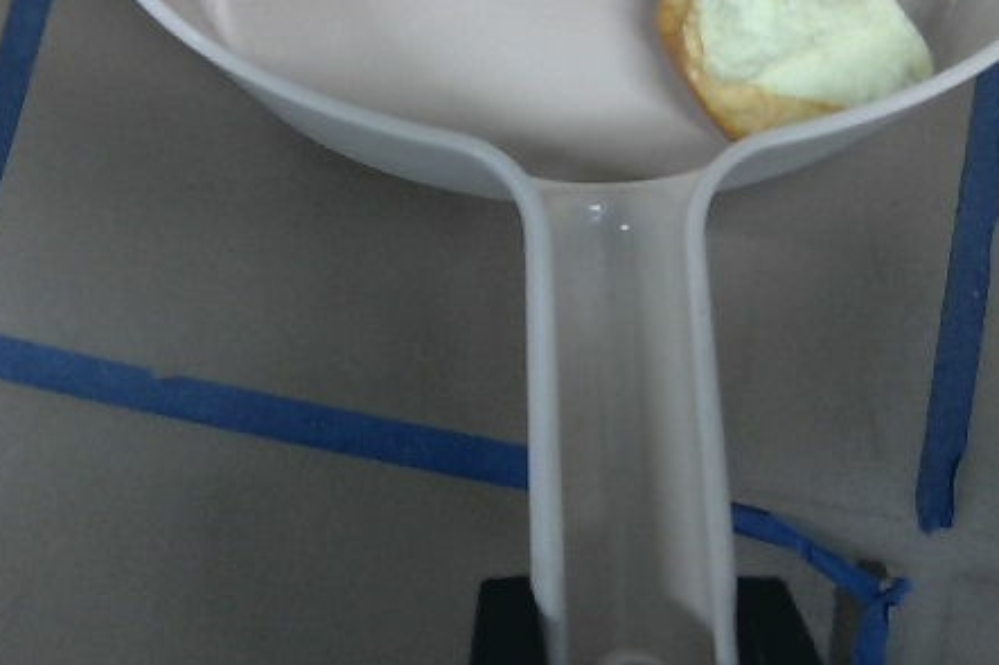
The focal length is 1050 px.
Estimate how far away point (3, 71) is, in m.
0.265
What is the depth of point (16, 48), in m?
0.266
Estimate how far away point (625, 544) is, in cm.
15.7
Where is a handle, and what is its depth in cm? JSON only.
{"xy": [625, 445], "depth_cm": 16.5}
